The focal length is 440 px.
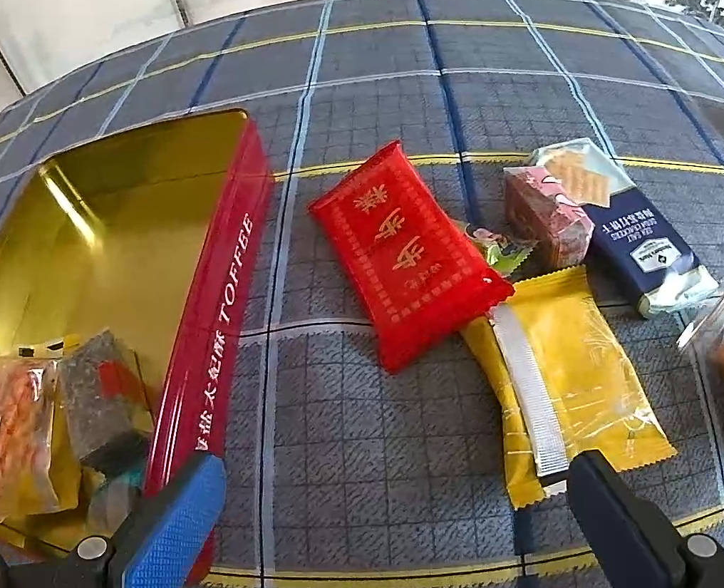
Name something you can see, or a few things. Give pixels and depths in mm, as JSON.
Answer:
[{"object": "red toffee tin", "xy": [227, 304], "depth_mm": 190}, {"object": "red pouch", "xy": [406, 251], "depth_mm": 193}, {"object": "plaid tablecloth", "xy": [398, 417], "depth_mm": 173}, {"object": "yellow packet", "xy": [569, 389], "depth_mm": 147}, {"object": "navy cracker pack", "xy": [634, 232], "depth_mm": 191}, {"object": "pink wrapped snack", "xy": [544, 216], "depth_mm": 183}]

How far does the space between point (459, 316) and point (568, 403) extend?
0.186 ft

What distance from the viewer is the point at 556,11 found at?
38.4cm

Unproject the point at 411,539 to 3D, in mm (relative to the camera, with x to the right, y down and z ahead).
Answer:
(17, 92, 145)

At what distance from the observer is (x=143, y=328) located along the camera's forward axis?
0.216 meters

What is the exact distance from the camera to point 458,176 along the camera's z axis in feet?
0.802

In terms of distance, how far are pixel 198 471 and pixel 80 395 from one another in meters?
0.117

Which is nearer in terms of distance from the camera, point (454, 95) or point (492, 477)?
point (492, 477)

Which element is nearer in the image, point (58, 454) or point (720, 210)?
point (58, 454)

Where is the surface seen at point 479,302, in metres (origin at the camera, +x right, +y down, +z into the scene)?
(0.048, 0.003, 0.174)

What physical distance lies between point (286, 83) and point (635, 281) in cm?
29.6

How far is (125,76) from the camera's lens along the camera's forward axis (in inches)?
16.13

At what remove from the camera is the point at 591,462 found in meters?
0.087

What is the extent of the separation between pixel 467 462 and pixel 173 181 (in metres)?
0.250

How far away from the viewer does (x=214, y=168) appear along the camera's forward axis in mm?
265

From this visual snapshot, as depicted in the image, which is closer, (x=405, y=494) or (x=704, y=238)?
(x=405, y=494)

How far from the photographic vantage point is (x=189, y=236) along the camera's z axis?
0.245 metres

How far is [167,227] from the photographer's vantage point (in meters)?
0.253
